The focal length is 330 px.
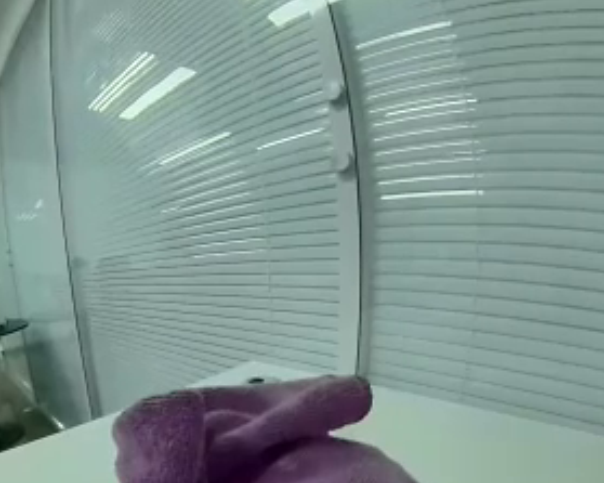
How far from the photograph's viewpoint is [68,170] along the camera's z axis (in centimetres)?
103.6

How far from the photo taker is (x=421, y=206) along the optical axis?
49.8 centimetres

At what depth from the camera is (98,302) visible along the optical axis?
0.958 m

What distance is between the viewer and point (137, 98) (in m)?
0.801

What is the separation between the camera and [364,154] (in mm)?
535

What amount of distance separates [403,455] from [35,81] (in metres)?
1.833

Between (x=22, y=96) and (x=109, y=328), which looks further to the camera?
(x=22, y=96)

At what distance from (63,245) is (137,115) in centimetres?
65.7

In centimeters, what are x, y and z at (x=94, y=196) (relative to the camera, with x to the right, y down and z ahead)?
(-64.2, -18.4, 93.7)

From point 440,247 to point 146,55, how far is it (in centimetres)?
79.6

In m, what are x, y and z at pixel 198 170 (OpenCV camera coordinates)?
(-0.209, -0.159, 0.694)

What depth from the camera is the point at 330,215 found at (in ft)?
1.812

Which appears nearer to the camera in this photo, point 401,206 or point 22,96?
point 401,206

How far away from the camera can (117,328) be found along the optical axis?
35.11 inches

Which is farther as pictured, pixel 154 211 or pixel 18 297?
pixel 18 297

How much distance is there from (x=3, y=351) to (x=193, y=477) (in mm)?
3595

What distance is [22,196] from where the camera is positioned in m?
1.348

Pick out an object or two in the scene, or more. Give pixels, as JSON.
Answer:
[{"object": "purple cloth", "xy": [280, 466]}]
